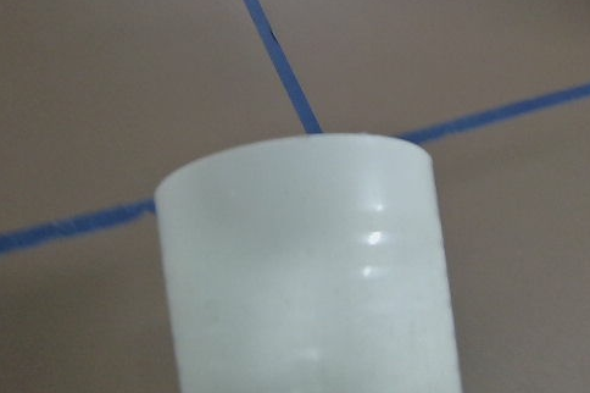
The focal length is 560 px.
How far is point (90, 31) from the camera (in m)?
0.326
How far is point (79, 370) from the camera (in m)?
0.231
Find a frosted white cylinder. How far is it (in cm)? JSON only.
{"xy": [307, 284], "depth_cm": 10.2}
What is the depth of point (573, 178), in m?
0.350
